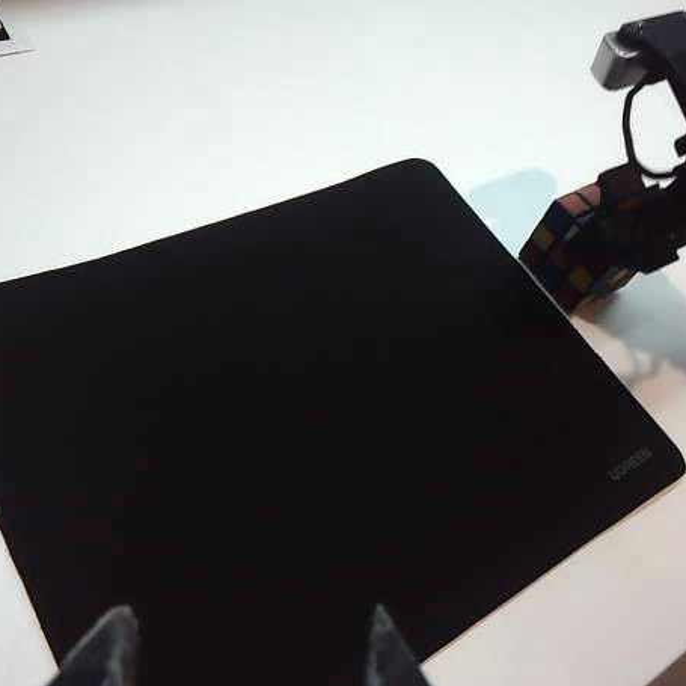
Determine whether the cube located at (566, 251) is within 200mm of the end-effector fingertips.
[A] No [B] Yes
A
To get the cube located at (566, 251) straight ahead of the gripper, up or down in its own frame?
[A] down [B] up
A
